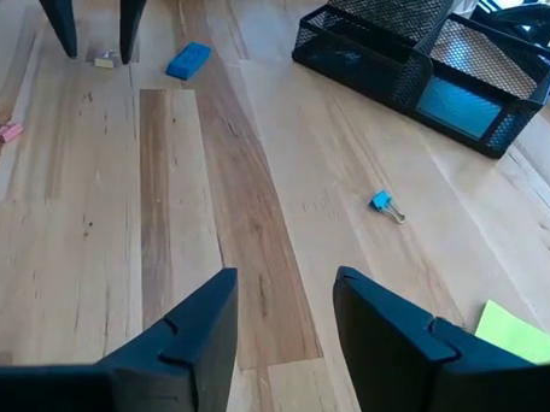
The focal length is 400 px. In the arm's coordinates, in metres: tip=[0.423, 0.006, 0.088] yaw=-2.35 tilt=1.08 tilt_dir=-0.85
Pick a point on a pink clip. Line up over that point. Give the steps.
Pink clip: at (7, 133)
Where the gripper would land: (253, 395)
Error right in the picture ≈ -0.169 m
Error up in the picture ≈ 0.159 m
Picture right, in the arm's axes = (cos(yaw), sin(yaw)) = (cos(-2.35), sin(-2.35)) = (-0.703, -0.711)
Picture up, in the arm's axes = (-sin(yaw), cos(yaw)) = (0.711, -0.703)
Move = error right × picture right + error up × picture up = -0.169 × (-0.703, -0.711) + 0.159 × (0.711, -0.703) = (0.232, 0.008) m
Target = tip + move = (0.423, 0.006) + (0.232, 0.008) = (0.655, 0.014) m
Length of the move = √(0.232² + 0.008²) = 0.232 m
Lined up before the move (within 0.02 m)? 0.232 ≥ 0.02, so no
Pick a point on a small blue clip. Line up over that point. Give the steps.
Small blue clip: at (381, 201)
Where the gripper would land: (253, 395)
Error right in the picture ≈ 0.085 m
Error up in the picture ≈ 0.125 m
Picture right, in the arm's axes = (cos(yaw), sin(yaw)) = (cos(-2.35), sin(-2.35)) = (-0.703, -0.711)
Picture up, in the arm's axes = (-sin(yaw), cos(yaw)) = (0.711, -0.703)
Move = error right × picture right + error up × picture up = 0.085 × (-0.703, -0.711) + 0.125 × (0.711, -0.703) = (0.029, -0.148) m
Target = tip + move = (0.423, 0.006) + (0.029, -0.148) = (0.452, -0.142) m
Length of the move = √(0.029² + (-0.148)²) = 0.151 m
Lined up before the move (within 0.02 m)? 0.151 ≥ 0.02, so no
